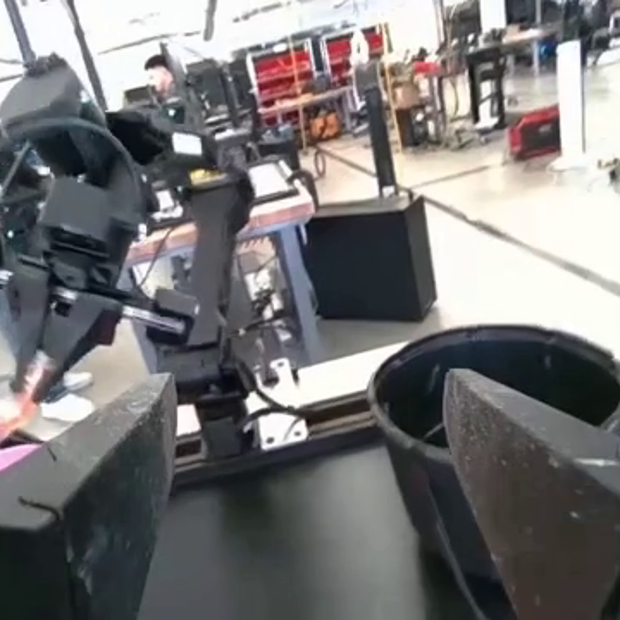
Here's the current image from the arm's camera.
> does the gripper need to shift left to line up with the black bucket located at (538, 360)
No
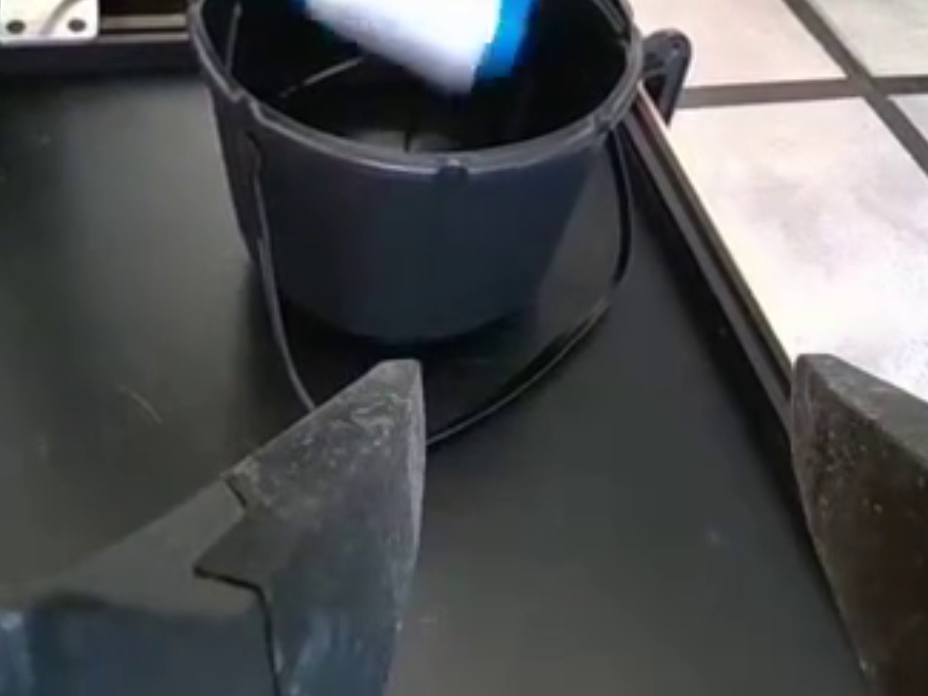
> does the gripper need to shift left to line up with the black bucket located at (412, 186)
Yes
